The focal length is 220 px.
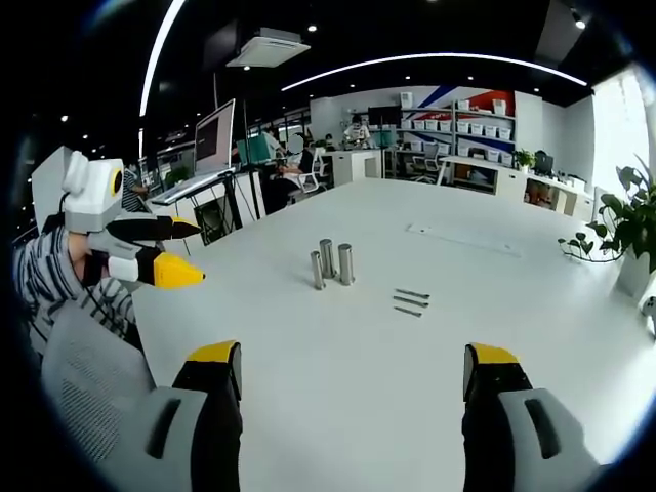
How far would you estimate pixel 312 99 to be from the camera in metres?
5.077

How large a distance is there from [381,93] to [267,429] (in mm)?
6320

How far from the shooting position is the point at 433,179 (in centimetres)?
420.5

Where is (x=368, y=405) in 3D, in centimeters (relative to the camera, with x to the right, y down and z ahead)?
(2.6, 14.9, 17.0)

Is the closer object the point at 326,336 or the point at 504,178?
the point at 326,336

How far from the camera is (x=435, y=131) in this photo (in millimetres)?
4157

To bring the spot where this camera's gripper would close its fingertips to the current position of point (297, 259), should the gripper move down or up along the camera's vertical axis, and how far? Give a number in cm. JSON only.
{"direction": "up", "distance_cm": 4.4}

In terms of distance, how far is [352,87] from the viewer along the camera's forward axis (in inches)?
185.56

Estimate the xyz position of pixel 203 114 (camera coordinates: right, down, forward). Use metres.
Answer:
(-3.373, -3.345, 3.730)

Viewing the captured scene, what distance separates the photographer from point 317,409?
16.8 cm

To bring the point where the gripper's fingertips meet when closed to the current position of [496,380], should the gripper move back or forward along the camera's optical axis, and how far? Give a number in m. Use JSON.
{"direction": "back", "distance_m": 0.068}

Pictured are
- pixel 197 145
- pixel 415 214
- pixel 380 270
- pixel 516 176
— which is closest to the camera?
pixel 380 270

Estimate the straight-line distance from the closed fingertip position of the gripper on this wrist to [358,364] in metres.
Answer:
0.111

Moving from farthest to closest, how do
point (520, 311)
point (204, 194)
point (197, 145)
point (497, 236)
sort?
point (204, 194)
point (197, 145)
point (497, 236)
point (520, 311)

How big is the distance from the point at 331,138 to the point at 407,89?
2.467m

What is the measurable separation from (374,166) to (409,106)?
232.5 cm

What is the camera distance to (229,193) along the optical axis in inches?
31.27

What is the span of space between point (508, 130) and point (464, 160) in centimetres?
220.5

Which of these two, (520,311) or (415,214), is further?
(415,214)

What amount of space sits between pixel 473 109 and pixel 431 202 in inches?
197.08

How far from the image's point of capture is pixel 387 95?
14.967 ft

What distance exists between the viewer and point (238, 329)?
26.4cm

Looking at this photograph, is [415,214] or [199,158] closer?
[415,214]

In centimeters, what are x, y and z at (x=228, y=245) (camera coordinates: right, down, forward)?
(-29.2, -1.4, 50.9)

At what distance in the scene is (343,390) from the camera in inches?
7.37

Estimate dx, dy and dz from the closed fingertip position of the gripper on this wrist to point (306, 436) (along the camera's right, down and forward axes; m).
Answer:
(-0.035, 0.107, 0.016)

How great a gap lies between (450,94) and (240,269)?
5.893 meters
